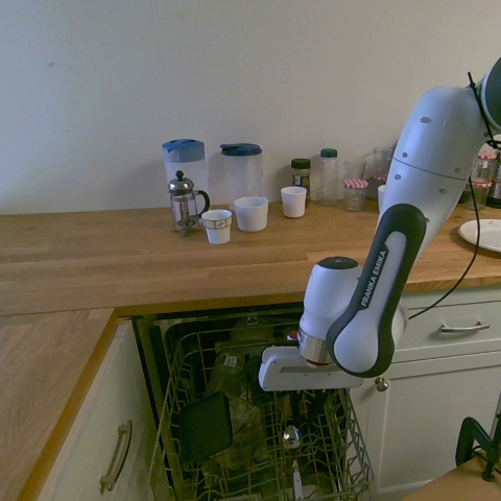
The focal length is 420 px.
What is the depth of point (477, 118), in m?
0.557
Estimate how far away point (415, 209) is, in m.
0.566
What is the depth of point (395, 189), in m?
0.595
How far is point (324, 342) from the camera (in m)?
0.704
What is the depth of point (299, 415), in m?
0.791
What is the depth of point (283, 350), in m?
0.737
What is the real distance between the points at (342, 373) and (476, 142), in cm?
45.4
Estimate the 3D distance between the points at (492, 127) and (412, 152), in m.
0.107
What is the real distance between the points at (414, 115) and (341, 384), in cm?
48.7
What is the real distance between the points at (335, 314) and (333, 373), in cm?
14.2
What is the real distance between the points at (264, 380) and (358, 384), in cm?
18.2
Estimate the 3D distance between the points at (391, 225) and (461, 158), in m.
0.130
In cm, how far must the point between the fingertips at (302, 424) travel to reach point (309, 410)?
3.4
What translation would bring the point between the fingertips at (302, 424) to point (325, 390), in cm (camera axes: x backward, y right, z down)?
3.1, 4.3, -7.5
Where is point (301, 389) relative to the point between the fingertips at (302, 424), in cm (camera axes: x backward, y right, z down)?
4.6, -0.2, -8.2
